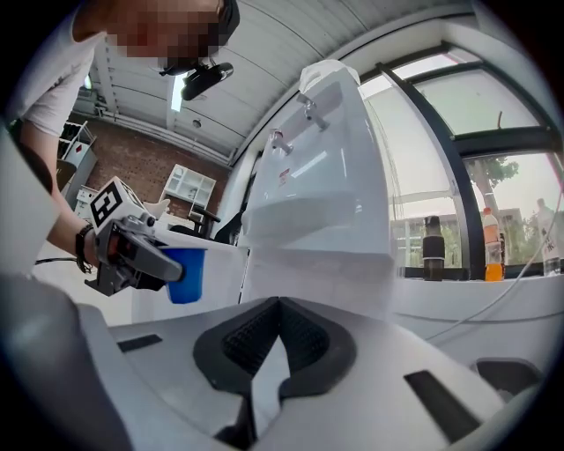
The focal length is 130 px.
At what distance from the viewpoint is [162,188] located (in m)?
2.365

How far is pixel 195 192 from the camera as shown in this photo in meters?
2.675

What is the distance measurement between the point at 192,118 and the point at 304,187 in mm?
3674

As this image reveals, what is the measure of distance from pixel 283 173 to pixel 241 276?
25.9 cm

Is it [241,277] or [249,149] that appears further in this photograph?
[249,149]

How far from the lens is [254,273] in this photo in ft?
0.928

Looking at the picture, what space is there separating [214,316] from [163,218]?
289.7 cm

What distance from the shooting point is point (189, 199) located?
2608mm

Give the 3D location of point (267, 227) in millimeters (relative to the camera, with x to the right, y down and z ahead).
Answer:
(-20, -3, 180)

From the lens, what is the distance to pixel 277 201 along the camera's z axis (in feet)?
0.491

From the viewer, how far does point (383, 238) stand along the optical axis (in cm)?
8.5

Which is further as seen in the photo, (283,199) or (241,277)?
(241,277)

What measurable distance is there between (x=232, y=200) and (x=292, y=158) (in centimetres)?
228.3

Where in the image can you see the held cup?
(187, 275)

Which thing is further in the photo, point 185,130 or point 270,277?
point 185,130

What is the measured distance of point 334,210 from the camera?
0.117 meters

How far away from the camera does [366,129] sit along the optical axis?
0.387ft

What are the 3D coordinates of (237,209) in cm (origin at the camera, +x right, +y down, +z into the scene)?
(-82.3, -38.4, 237.6)
